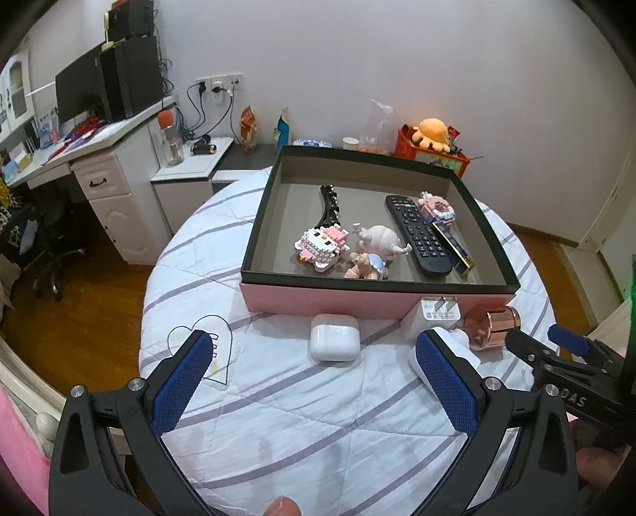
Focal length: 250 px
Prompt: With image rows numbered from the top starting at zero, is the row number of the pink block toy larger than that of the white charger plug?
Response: no

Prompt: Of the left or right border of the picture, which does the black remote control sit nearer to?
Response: right

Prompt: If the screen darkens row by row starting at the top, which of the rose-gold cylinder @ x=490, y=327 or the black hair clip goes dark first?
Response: the black hair clip

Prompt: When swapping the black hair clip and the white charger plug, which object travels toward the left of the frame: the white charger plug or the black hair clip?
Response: the white charger plug

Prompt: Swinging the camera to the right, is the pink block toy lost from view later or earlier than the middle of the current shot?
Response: later

